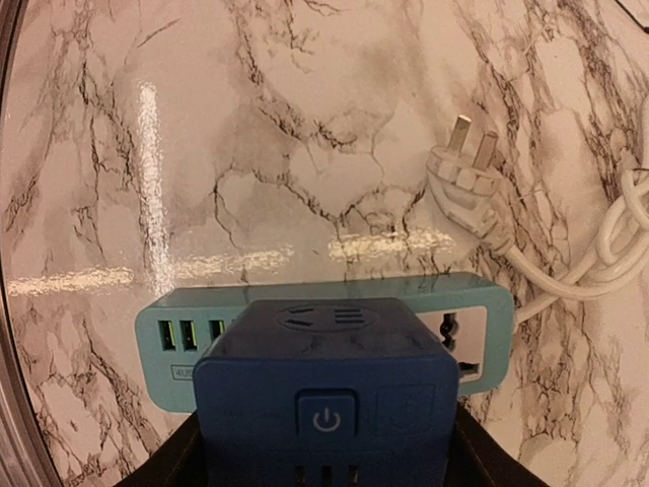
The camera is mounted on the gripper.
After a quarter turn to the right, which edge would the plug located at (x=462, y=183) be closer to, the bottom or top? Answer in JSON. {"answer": "bottom"}
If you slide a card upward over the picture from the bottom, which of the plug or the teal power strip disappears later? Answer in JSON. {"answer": "the plug"}
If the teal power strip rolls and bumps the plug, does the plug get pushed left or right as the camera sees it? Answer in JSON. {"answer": "right"}
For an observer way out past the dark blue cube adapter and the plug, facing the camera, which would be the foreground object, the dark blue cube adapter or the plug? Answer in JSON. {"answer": "the plug"}
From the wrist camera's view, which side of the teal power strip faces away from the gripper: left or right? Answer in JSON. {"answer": "left"}
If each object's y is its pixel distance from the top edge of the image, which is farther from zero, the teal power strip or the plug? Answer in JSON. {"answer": "the teal power strip"}
